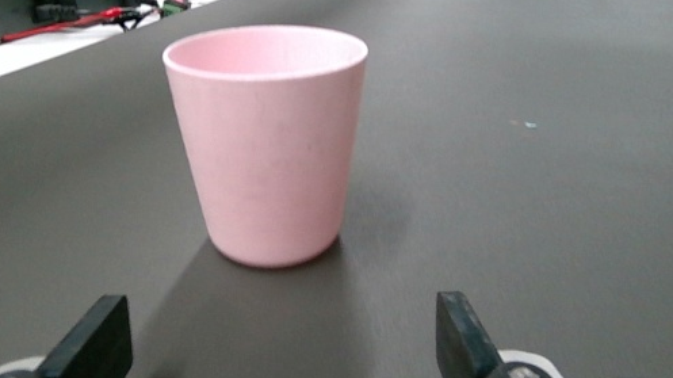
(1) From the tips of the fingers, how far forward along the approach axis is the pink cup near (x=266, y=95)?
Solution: The pink cup near (x=266, y=95) is 0.011 meters ahead.
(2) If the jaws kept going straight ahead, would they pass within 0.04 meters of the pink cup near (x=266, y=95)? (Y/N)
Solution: N
